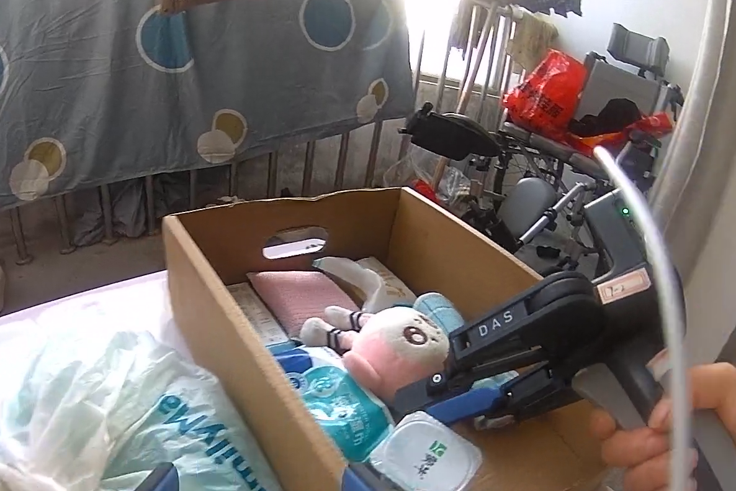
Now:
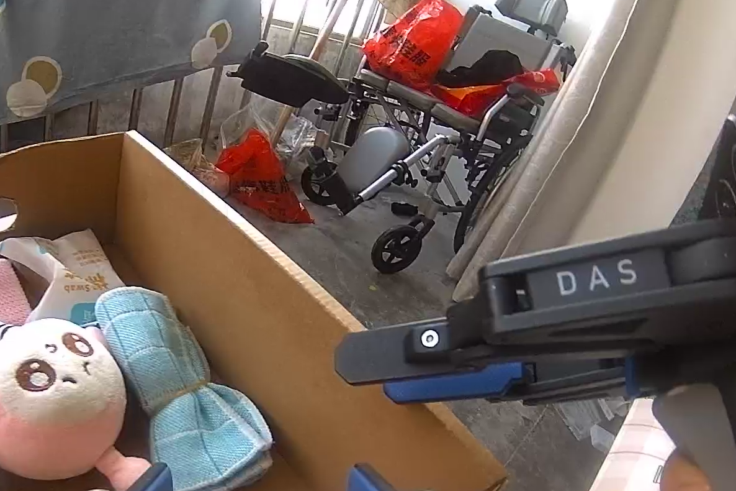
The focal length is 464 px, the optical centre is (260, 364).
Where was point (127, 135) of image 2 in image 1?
[403, 189]
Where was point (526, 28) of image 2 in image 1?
[637, 71]
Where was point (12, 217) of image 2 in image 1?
[322, 242]
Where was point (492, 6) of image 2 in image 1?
[605, 51]
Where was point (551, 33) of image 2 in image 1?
[658, 74]
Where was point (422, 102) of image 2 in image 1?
[561, 152]
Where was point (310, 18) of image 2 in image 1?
[451, 73]
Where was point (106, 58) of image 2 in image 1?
[284, 112]
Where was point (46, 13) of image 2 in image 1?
[229, 70]
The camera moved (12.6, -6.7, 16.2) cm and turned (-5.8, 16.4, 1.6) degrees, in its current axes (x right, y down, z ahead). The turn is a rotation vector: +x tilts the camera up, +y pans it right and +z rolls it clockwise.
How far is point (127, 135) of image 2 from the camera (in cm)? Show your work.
Match in image 1: (403, 189)
Lens distortion: too large to triangulate
Depth ≈ 34.1 cm
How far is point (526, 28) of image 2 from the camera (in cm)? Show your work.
Match in image 1: (637, 71)
Lens distortion: too large to triangulate
Depth ≈ 121.9 cm
